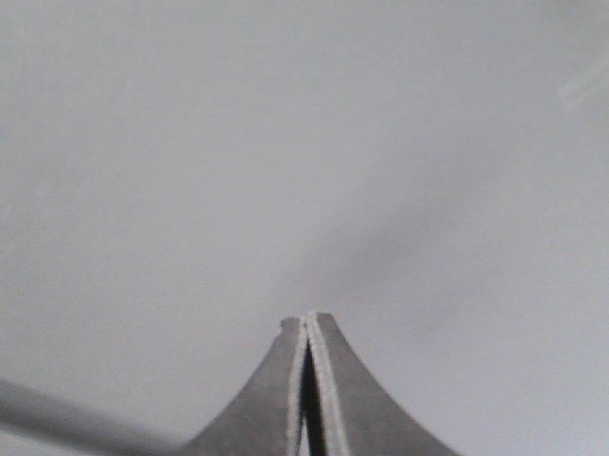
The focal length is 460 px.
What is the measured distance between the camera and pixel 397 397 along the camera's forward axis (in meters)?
0.330

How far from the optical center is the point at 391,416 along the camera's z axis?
2.78 inches

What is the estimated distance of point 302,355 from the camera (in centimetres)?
9.2

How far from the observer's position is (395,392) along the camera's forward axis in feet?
1.079

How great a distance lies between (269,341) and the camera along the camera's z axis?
29.5 centimetres

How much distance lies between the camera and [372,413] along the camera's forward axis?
7.1 cm

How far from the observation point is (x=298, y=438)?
67 millimetres

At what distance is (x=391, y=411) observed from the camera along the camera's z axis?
73 millimetres

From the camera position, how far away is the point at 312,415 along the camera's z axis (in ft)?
0.314
